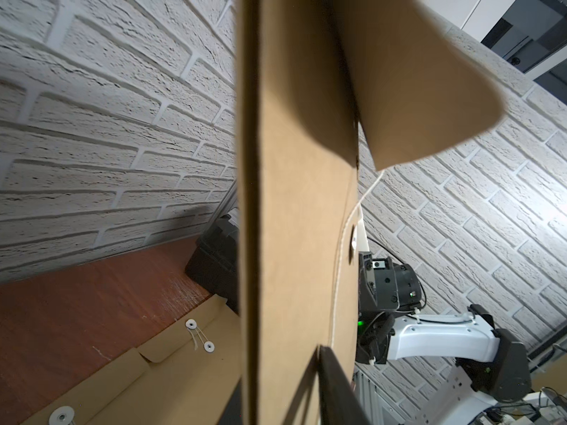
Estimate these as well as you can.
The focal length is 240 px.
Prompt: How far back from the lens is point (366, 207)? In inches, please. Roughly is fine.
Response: 30 inches

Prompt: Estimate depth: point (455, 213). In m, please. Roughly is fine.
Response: 0.69 meters

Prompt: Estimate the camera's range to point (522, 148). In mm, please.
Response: 629 millimeters

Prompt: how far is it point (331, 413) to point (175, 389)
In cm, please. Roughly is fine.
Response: 47 centimeters

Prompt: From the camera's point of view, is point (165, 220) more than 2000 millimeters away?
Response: No

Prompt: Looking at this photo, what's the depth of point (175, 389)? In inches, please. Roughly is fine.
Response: 16 inches

